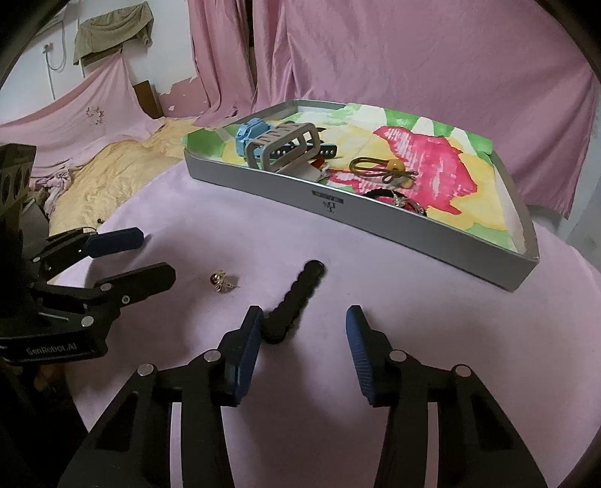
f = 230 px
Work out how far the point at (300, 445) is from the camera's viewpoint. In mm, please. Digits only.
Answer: 82
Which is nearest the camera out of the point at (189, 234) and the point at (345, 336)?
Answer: point at (345, 336)
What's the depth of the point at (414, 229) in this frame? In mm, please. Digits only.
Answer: 137
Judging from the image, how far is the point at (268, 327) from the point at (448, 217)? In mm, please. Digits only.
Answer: 173
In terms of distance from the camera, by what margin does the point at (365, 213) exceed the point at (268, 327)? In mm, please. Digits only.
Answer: 31
